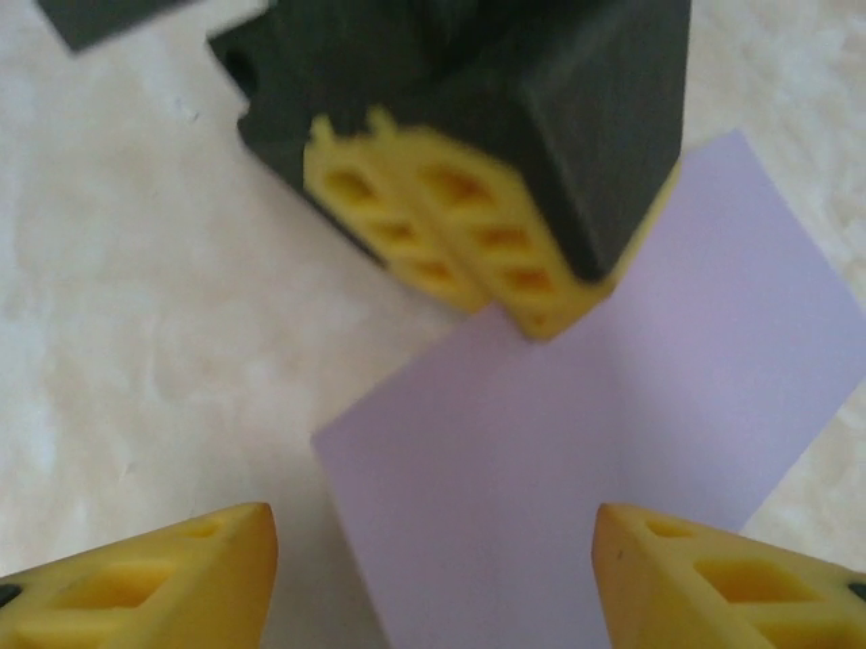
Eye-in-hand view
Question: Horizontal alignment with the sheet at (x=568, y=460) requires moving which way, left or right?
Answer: Right.

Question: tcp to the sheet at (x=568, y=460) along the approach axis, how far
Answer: About 0.043 m.

